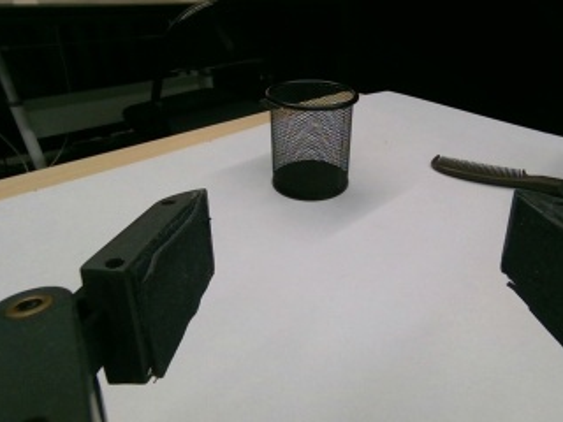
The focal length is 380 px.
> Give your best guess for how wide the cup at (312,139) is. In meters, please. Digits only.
0.077
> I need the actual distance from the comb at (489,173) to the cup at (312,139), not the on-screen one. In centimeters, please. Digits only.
21.3
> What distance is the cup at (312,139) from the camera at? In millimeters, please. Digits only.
355
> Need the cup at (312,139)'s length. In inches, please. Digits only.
5.0
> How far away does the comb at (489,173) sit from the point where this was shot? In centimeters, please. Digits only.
43.3
